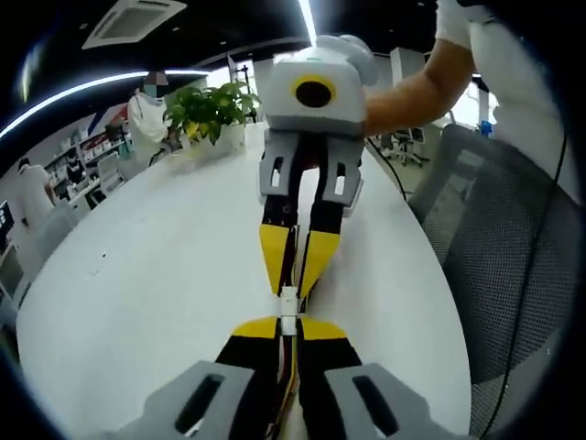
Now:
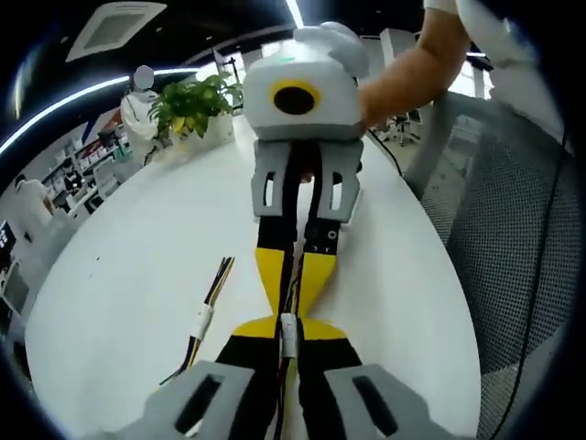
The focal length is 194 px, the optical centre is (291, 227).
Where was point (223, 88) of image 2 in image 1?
[238, 98]
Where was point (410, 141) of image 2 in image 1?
[412, 161]
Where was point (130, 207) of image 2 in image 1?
[138, 207]
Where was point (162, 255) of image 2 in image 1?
[177, 259]
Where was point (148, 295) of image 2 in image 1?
[163, 298]
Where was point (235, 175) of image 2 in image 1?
[249, 187]
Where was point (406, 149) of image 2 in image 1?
[407, 169]
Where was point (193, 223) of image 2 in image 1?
[209, 230]
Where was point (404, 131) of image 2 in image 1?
[406, 151]
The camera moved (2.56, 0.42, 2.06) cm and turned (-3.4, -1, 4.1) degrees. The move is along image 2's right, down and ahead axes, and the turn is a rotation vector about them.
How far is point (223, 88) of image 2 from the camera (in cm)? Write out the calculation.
Match in image 1: (238, 98)
Lens distortion: too large to triangulate
Depth ~ 54.2 cm
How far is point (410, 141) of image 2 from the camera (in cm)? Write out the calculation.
Match in image 1: (412, 161)
Lens distortion: too large to triangulate
Depth ~ 265.9 cm
